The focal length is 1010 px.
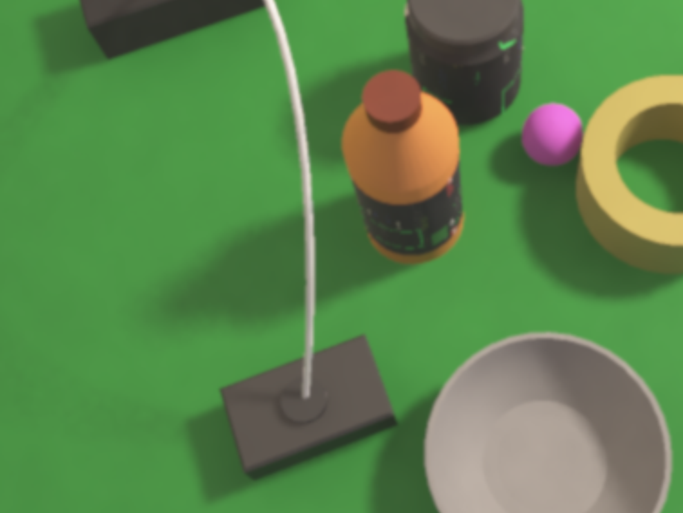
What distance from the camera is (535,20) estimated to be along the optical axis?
70.0cm

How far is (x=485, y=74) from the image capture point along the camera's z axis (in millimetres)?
613

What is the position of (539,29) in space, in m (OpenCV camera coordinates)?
(0.139, -0.160, 0.697)

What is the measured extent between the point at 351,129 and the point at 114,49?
0.251m

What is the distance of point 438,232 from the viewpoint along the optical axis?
608mm

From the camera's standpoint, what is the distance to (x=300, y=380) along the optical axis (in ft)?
1.938

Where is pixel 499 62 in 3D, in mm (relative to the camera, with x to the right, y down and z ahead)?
(96, -119, 607)

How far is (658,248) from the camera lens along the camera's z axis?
0.586m

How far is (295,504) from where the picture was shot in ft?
1.977

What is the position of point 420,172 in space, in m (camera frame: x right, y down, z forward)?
(0.042, -0.045, 0.538)

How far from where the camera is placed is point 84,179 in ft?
2.303

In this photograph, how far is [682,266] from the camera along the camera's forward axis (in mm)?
607

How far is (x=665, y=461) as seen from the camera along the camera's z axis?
54.1cm
